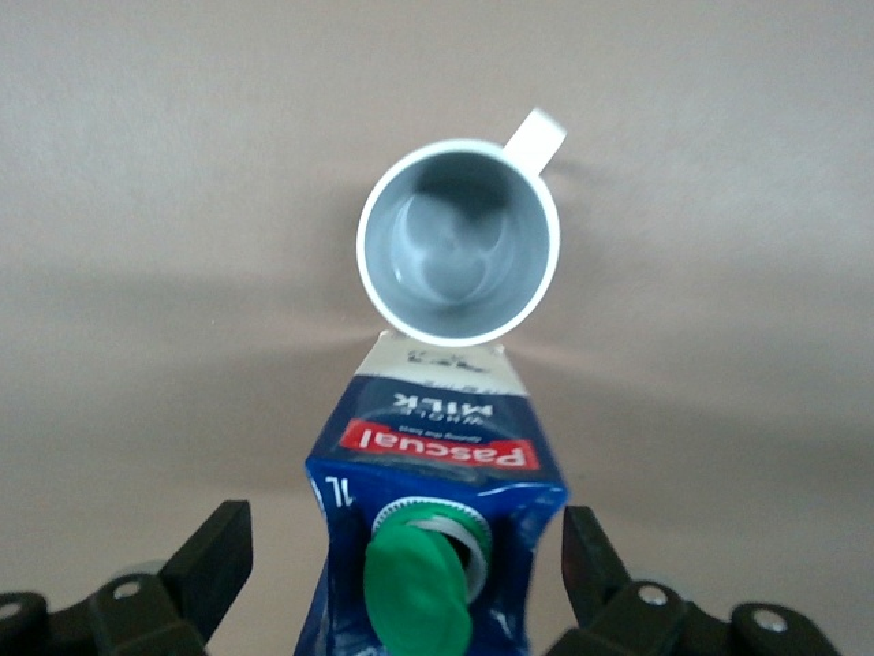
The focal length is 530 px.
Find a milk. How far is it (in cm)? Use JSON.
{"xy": [433, 470], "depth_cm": 14.2}
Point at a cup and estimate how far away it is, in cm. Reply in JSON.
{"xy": [459, 242], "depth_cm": 30.7}
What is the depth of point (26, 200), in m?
0.31
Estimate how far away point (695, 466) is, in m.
0.33
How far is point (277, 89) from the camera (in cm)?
29.2
